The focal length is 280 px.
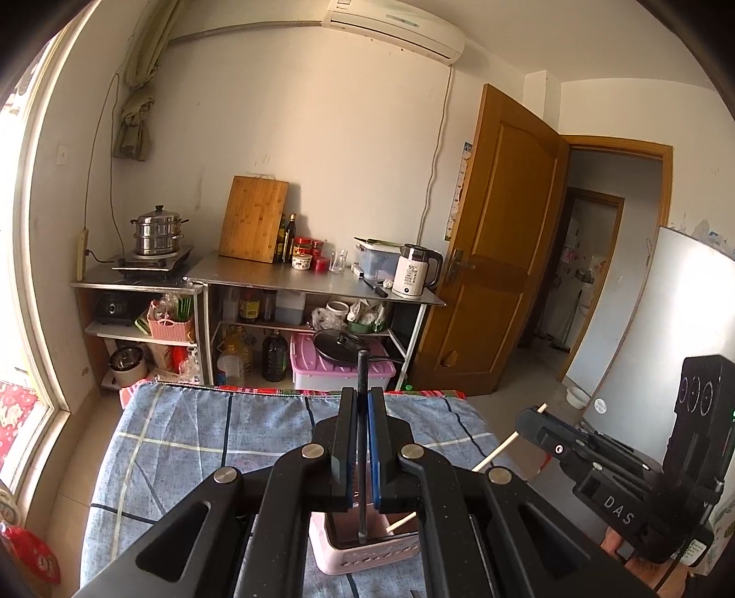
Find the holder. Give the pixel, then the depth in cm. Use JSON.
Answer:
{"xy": [362, 549], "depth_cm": 22.4}

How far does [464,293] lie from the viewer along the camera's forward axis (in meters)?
1.503

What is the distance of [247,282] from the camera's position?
110.6 cm

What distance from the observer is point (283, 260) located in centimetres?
145.6

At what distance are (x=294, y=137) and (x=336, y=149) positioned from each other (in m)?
0.239

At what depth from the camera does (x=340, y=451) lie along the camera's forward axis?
8.1 centimetres

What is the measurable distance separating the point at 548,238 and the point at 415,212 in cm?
91.3

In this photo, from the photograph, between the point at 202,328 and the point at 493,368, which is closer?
the point at 202,328

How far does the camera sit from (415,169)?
1480 mm

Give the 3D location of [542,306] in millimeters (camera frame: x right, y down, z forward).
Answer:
(2159, -190, 2941)

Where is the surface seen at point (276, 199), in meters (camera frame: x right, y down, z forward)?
(-0.456, -0.634, 1.321)

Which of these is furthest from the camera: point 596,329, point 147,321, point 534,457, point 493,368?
point 596,329

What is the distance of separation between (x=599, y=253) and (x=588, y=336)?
4.622 feet

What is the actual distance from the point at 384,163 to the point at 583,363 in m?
2.573

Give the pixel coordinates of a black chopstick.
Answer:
(362,414)

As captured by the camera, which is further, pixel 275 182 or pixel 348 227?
pixel 348 227

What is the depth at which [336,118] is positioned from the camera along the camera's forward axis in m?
1.249

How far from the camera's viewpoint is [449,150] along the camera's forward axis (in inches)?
57.73

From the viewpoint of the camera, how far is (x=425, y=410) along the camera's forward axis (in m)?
0.615
